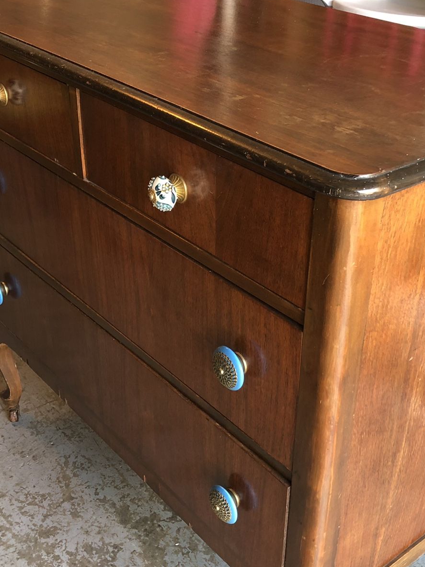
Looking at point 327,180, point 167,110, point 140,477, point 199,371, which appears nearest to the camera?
point 327,180

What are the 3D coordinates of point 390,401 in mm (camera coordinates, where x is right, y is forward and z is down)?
(203, 826, 134)

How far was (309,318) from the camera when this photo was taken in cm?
72

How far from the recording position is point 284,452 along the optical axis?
32.9 inches

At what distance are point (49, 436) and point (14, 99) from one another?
0.82m

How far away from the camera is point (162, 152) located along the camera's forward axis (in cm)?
84

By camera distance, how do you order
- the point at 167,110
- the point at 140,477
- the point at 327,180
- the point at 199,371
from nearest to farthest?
the point at 327,180
the point at 167,110
the point at 199,371
the point at 140,477

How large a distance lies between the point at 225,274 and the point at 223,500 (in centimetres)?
31

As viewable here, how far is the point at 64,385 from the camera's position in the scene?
1333 mm

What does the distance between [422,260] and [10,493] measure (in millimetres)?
1070

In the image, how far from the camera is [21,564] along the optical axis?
1330 millimetres

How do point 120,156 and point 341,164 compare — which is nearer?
point 341,164

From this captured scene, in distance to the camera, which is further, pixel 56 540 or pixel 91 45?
pixel 56 540

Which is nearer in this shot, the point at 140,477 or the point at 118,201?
the point at 118,201

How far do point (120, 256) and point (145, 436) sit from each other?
30cm

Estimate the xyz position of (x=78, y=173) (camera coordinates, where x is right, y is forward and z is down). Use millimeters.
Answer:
(-186, 1030, -153)

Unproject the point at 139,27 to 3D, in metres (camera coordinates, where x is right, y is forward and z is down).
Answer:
(-0.11, 1.10, -0.38)

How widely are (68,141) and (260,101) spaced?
33cm

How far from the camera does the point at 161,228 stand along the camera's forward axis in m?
0.90

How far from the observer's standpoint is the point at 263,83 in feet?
2.83

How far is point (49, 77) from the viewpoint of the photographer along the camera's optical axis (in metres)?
1.00

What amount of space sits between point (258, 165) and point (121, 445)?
26.3 inches

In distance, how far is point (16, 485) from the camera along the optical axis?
4.95ft
